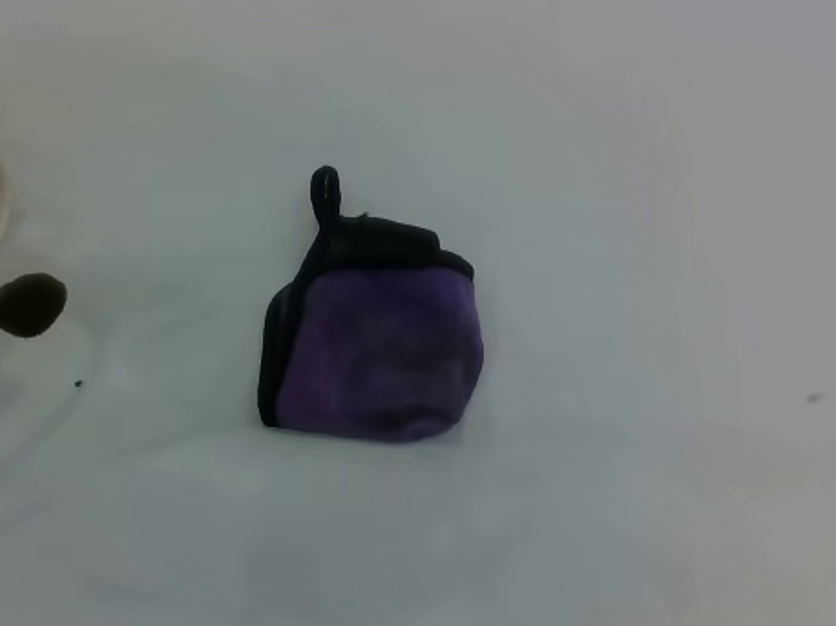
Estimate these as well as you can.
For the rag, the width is 114 millimeters.
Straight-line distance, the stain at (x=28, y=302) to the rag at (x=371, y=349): 197 millimeters.
